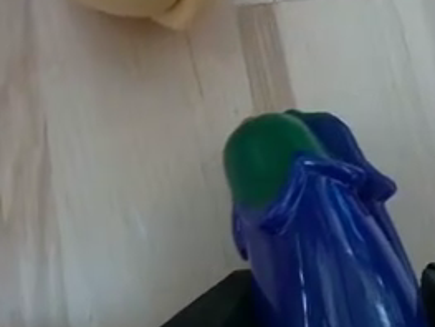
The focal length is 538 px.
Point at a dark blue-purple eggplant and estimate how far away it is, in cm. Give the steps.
Position in the image: (331, 317)
Edge pixels: (257, 309), (418, 296)
Size in pixels = √((418 − 257)² + (309 − 296)²) = 162 px
Real size ≈ 2.5 cm
Depth = focal length × real size / size in pixels = 538 × 2.5 / 162 = 8.3 cm
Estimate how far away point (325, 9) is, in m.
0.12
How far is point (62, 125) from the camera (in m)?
0.11
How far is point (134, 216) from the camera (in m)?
0.11
